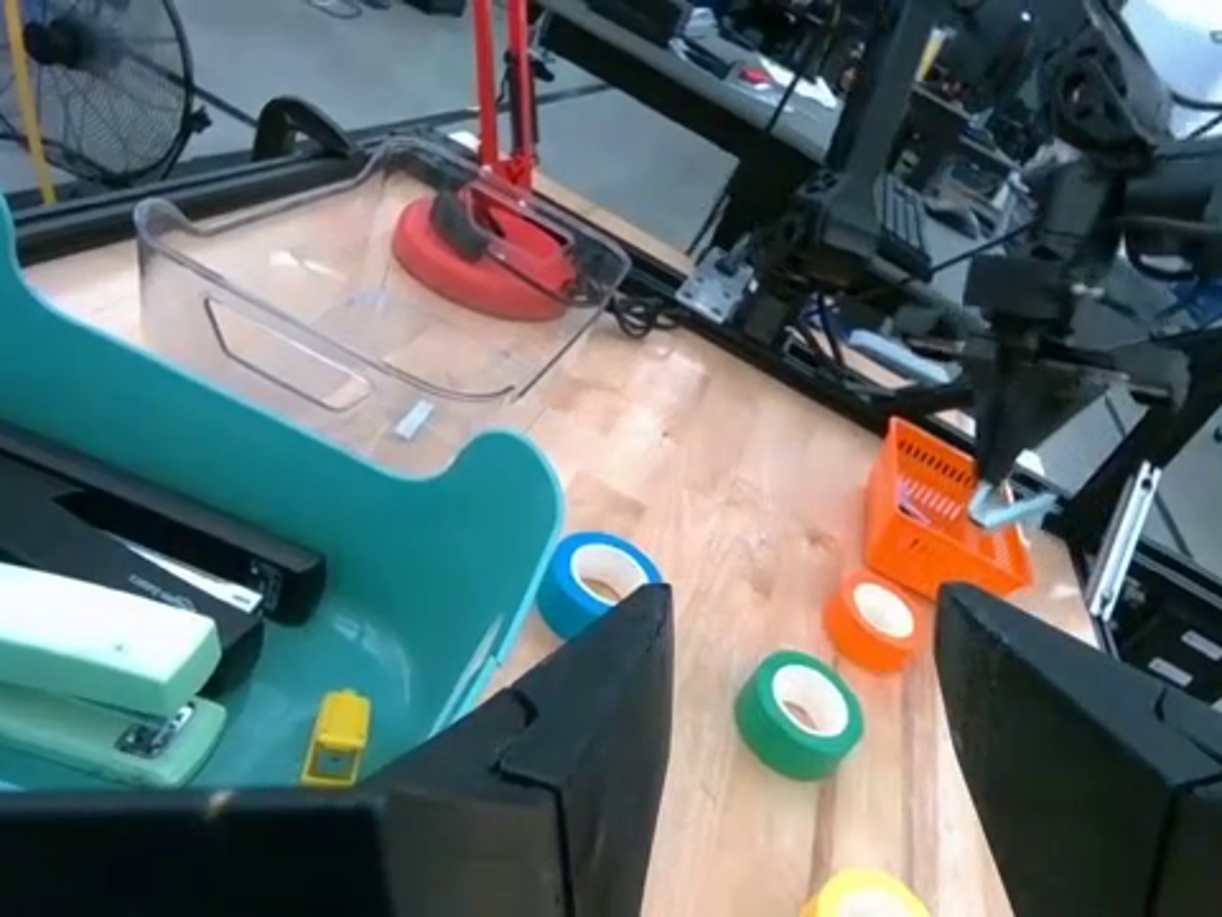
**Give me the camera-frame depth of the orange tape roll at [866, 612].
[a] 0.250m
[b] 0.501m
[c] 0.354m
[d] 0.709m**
b

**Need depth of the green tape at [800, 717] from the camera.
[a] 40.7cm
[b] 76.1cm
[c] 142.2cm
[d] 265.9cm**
a

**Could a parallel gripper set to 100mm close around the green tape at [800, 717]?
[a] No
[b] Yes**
b

